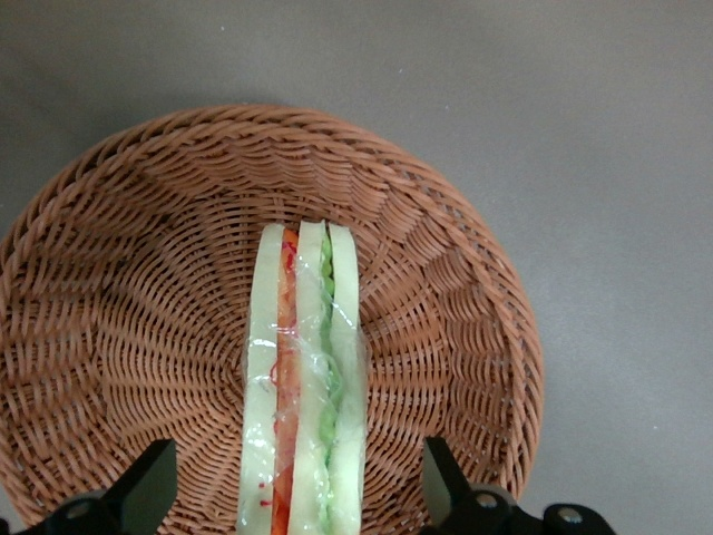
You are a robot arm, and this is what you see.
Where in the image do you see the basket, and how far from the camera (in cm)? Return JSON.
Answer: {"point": [135, 279], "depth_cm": 24.6}
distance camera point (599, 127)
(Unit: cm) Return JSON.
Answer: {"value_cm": 25.0}
